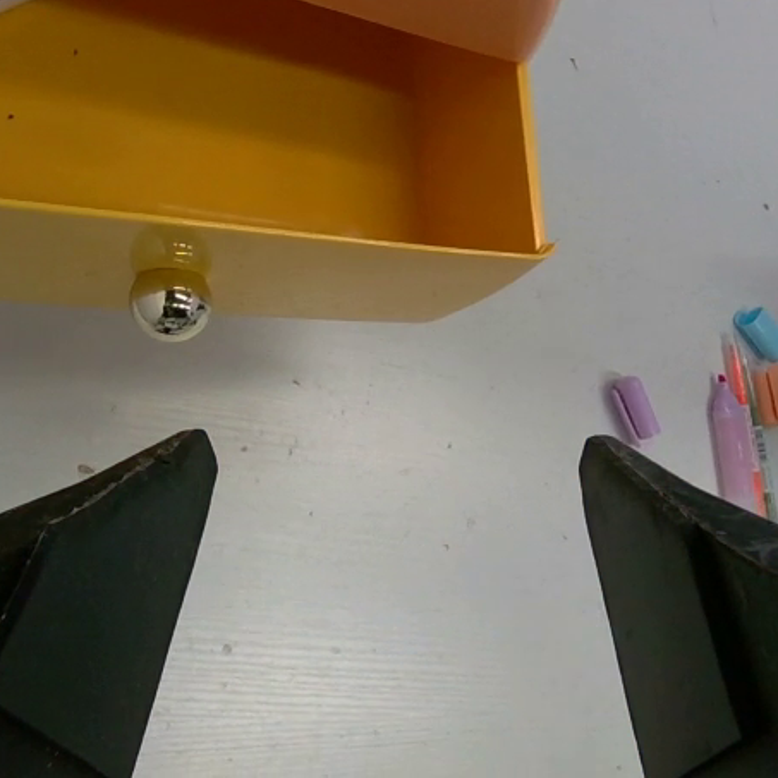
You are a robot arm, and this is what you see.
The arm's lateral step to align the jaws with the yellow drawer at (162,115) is 8.7 cm to the left.
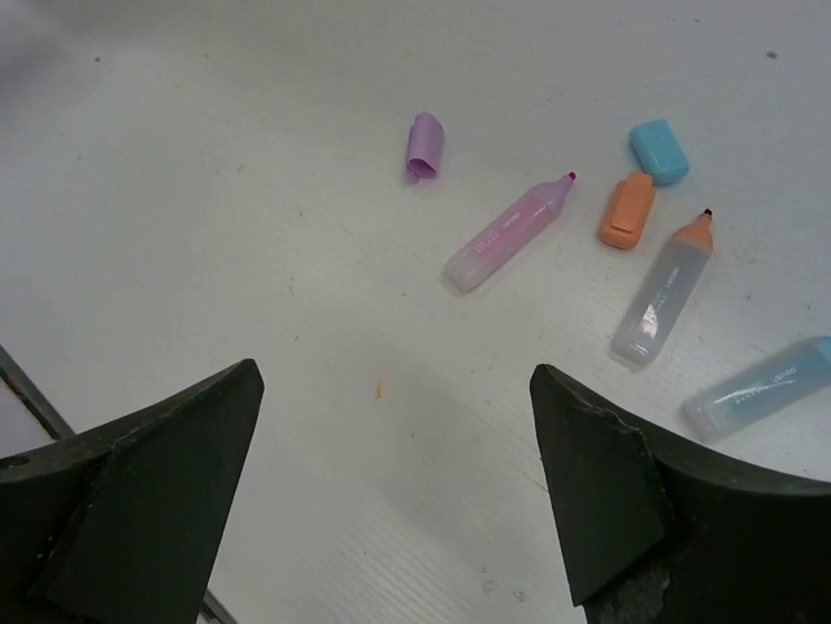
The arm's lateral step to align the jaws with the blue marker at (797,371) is 20.2 cm to the right.
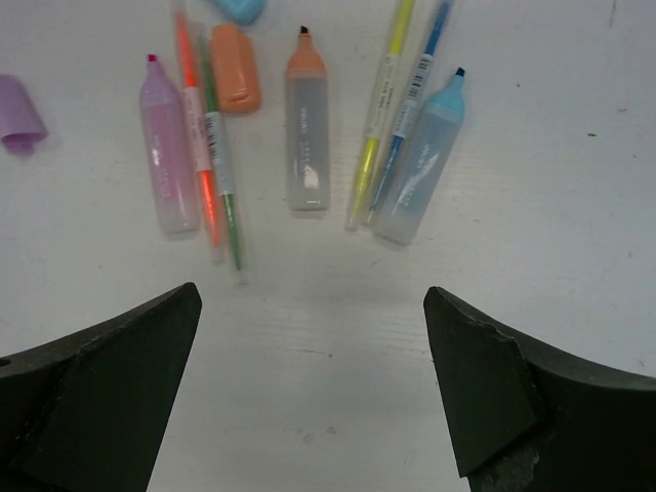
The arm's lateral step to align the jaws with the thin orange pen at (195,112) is 7.2 cm to the left.
